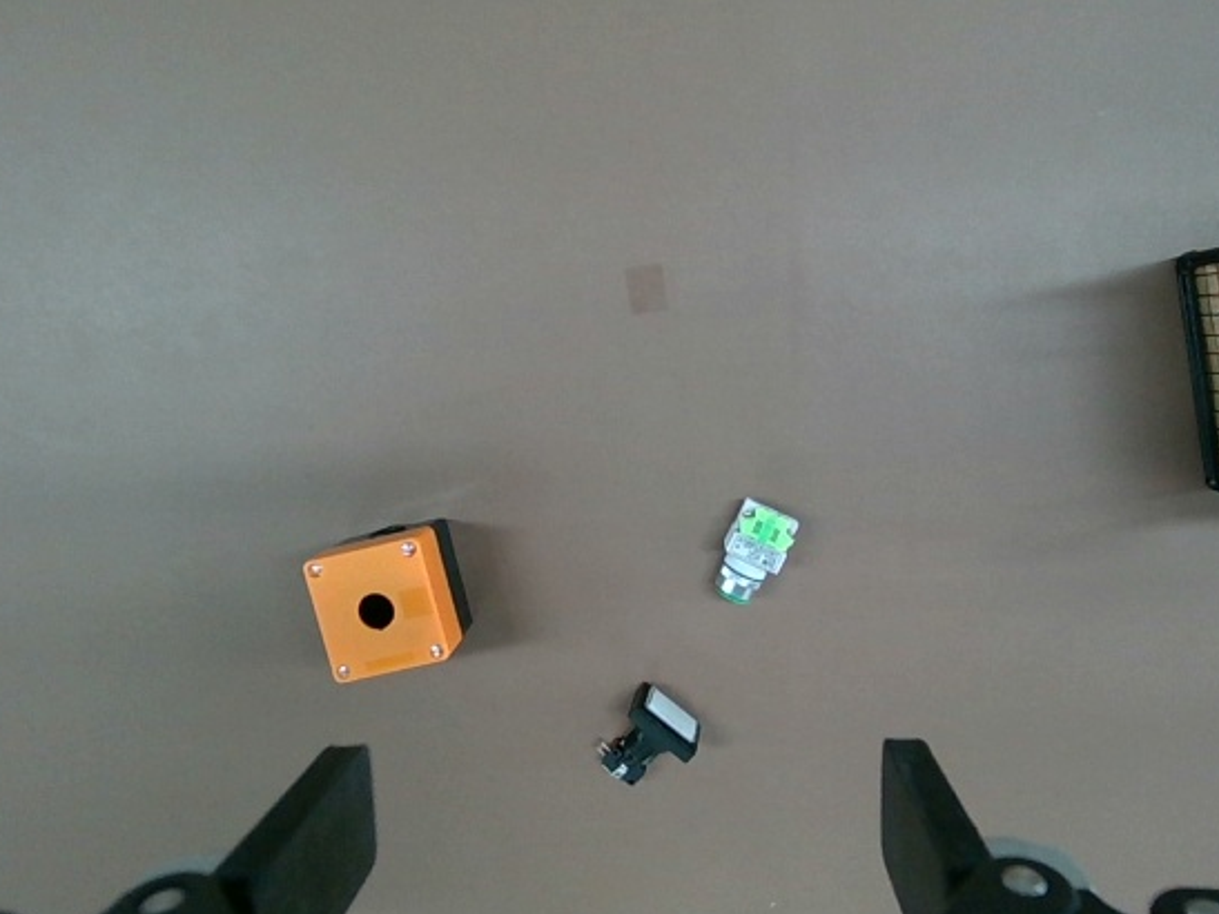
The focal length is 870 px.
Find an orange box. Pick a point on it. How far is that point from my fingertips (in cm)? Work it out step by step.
Where the fingertips would meet: at (632, 762), depth ≈ 16.4 cm
Orange box: at (391, 598), depth ≈ 50.9 cm
Ahead = object depth - fingertip depth = 50.9 - 16.4 = 34.5 cm
Right of the fingertips ≈ -16.4 cm
Down from the fingertips ≈ 3.4 cm
Straight-line distance = √(ahead² + right² + down²) = √(34.5² + (-16.4)² + 3.4²) = 38.4 cm
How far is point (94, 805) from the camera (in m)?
0.58
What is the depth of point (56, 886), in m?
0.59
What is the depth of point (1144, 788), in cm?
59.6
